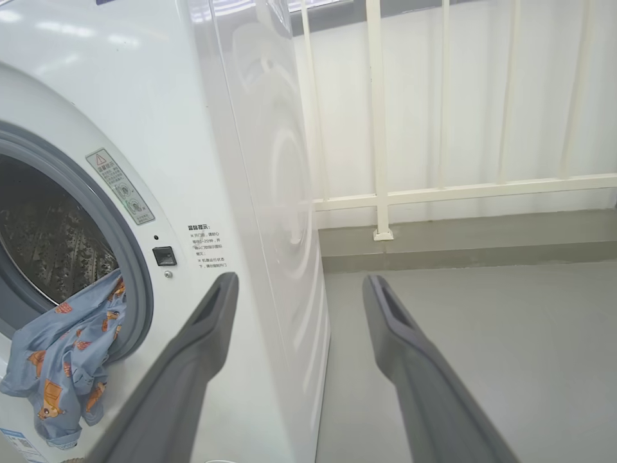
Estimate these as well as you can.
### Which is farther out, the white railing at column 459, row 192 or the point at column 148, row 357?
The white railing at column 459, row 192.

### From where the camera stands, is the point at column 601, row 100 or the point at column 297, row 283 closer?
The point at column 297, row 283.

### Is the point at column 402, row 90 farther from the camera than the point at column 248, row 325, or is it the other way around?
The point at column 402, row 90.

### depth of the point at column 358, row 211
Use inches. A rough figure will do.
51 inches.

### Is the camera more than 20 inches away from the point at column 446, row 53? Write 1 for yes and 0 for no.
1

